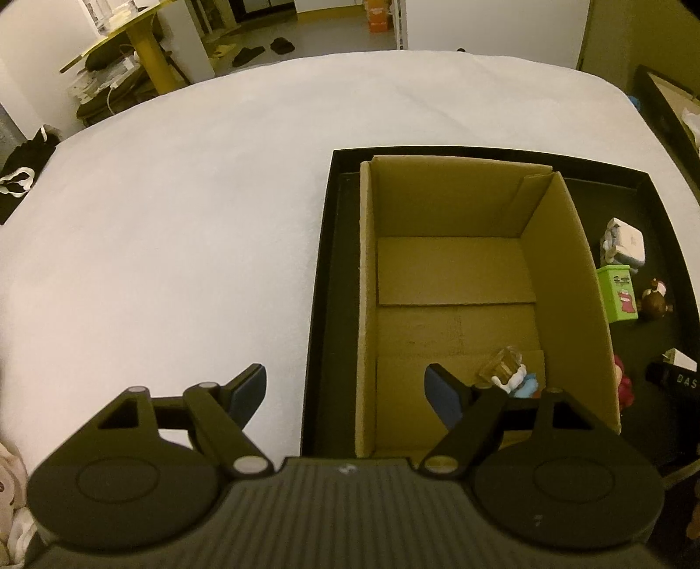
1. Next: depth of the point at x=526, y=238 minus depth of the point at x=446, y=490.
(A) 40.5 centimetres
(B) 10.2 centimetres
(C) 20.4 centimetres
(D) 80.6 centimetres
(C)
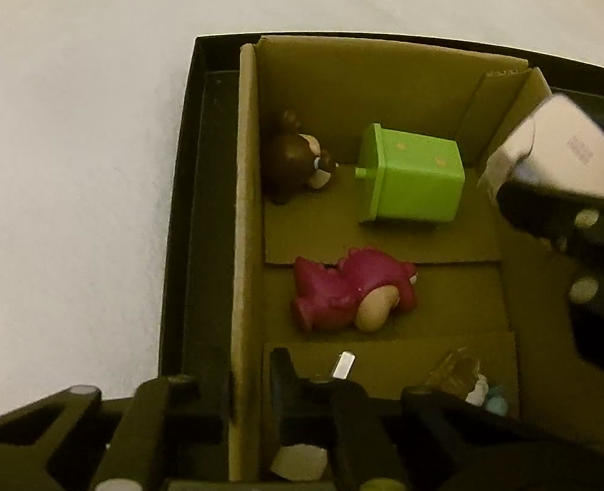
2. Next: depth of the point at x=403, y=29 minus depth of the point at x=11, y=425.
(A) 29.1 centimetres
(B) 48.9 centimetres
(A)
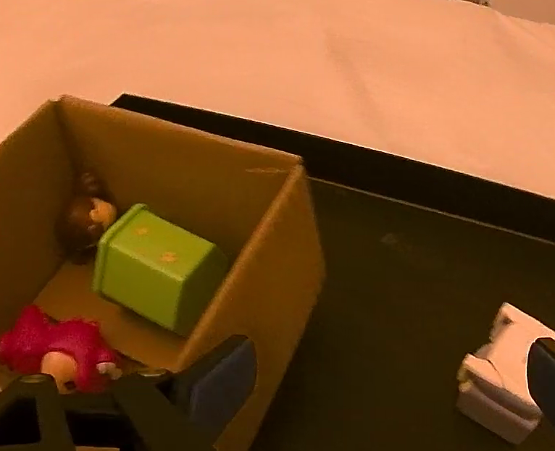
3. Next: depth of the point at x=351, y=108 minus depth of the point at x=439, y=334.
(A) 11.0 centimetres
(B) 30.8 centimetres
(C) 21.8 centimetres
(D) 15.5 centimetres
(D)
